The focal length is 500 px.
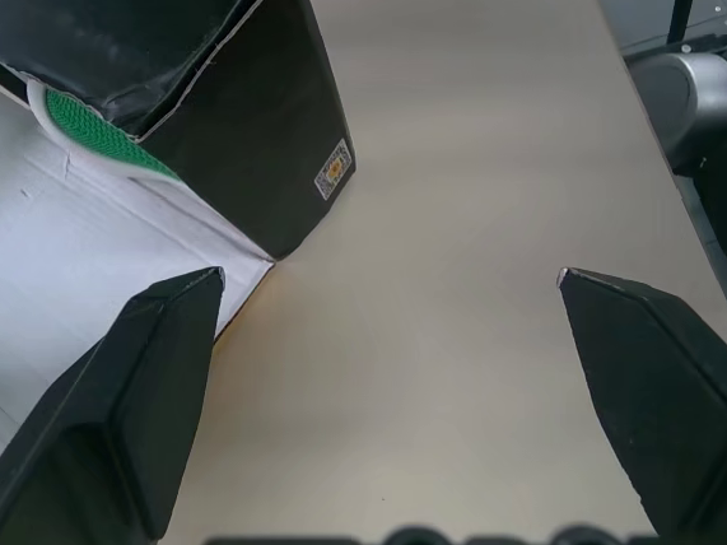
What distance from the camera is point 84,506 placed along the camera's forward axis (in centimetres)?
6.1

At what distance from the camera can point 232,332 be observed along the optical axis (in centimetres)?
21.3

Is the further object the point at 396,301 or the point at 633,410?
the point at 396,301

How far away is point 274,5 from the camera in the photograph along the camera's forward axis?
0.123m

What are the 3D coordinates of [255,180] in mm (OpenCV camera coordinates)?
(-37, -32, 169)

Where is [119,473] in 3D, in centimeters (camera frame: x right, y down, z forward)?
(-3.1, 2.6, 6.3)

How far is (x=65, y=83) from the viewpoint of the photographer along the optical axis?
0.114 metres

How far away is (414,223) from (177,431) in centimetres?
16.0

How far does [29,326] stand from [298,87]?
16.0 cm

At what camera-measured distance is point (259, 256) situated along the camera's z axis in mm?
221

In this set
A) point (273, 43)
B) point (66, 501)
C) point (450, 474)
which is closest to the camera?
point (66, 501)

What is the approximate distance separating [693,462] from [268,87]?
0.130 m

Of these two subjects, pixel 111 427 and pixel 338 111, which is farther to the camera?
pixel 338 111

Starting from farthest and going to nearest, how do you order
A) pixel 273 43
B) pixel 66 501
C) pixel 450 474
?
1. pixel 450 474
2. pixel 273 43
3. pixel 66 501

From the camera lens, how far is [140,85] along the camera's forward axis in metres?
0.113

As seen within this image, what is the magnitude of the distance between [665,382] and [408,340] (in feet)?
0.442

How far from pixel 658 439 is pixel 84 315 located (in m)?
0.216

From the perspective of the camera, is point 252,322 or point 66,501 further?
point 252,322

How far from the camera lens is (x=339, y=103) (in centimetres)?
18.7

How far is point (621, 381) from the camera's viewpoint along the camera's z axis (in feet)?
0.276

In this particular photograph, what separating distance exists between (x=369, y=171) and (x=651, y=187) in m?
0.124

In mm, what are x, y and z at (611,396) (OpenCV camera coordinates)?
(43, 21, 87)

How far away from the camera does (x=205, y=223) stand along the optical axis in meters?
0.223
